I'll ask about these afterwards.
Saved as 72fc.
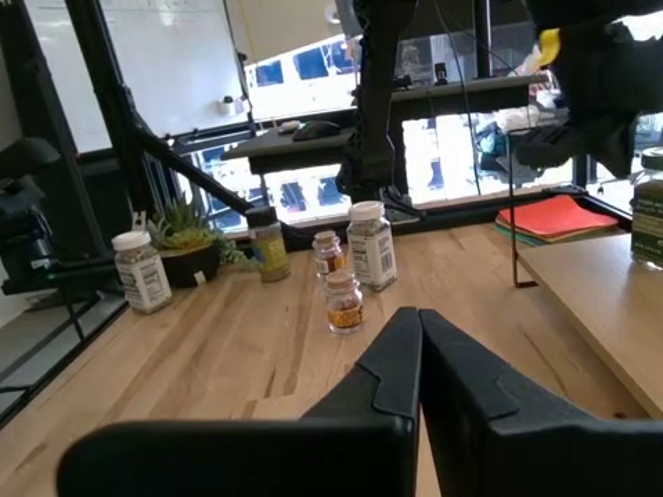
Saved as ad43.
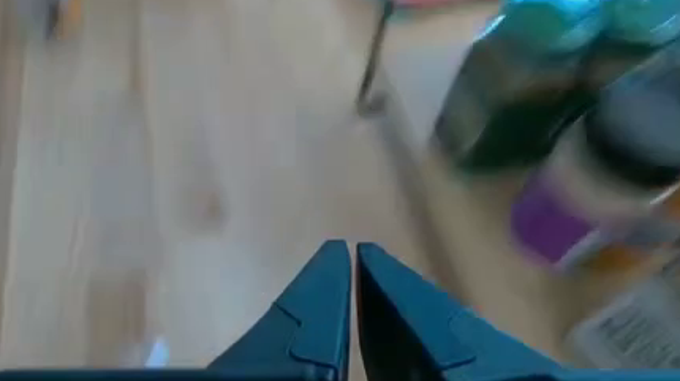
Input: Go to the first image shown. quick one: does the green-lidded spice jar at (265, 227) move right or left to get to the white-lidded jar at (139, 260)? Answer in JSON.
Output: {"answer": "left"}
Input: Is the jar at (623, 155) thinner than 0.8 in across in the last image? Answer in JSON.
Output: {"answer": false}
